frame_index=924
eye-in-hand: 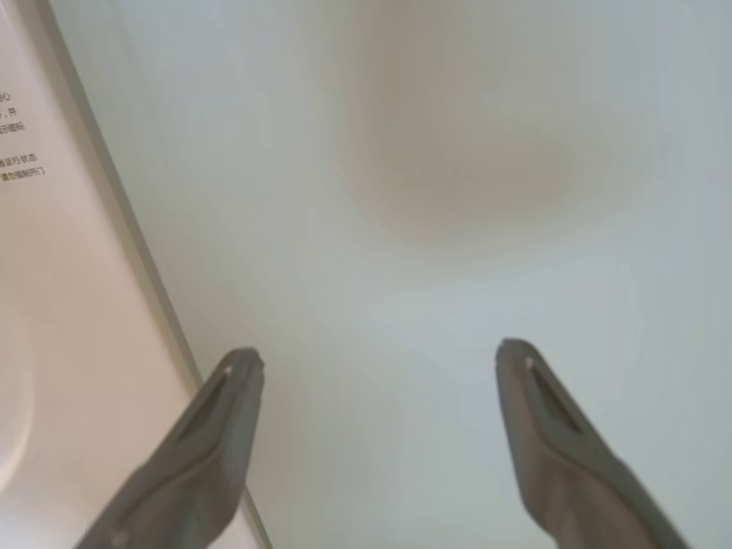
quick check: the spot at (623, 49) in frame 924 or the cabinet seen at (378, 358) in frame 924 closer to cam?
The spot at (623, 49) in frame 924 is in front.
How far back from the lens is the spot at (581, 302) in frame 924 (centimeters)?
29.5 cm from the camera.
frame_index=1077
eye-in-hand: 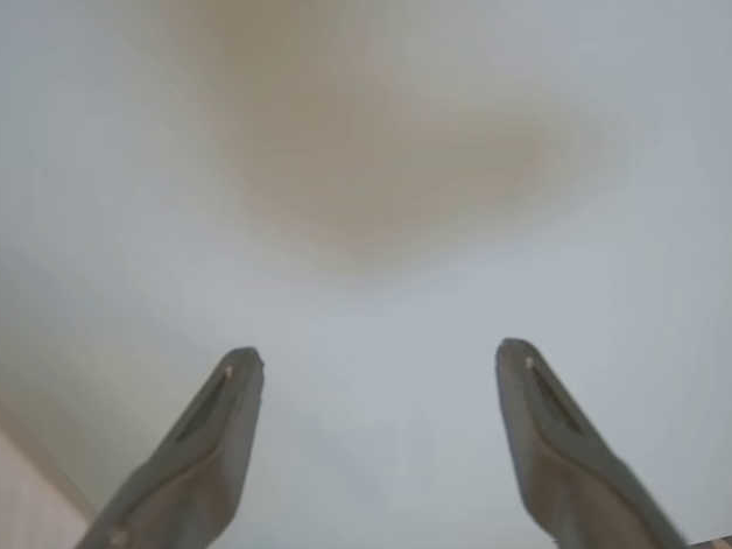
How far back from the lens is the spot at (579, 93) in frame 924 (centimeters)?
Approximately 23.9 cm.
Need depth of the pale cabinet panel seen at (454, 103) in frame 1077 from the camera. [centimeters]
The depth is 18.2 cm.
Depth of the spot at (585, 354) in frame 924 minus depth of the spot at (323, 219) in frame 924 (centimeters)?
By about 4.2 cm.
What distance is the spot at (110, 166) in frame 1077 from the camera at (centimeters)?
Its depth is about 18.1 cm.
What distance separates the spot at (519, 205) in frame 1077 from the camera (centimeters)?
That's 20.8 cm.
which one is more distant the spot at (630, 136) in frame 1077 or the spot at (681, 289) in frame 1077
It's the spot at (681, 289) in frame 1077.
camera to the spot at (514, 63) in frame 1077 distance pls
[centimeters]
About 17.7 cm from the camera.
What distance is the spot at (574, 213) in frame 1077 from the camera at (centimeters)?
The spot at (574, 213) in frame 1077 sits about 21.4 cm away.
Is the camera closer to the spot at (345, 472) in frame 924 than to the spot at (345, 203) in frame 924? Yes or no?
no
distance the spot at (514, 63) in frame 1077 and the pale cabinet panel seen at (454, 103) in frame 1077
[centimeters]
About 2.2 cm.
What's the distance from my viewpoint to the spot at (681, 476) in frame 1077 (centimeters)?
It's 34.0 cm away.
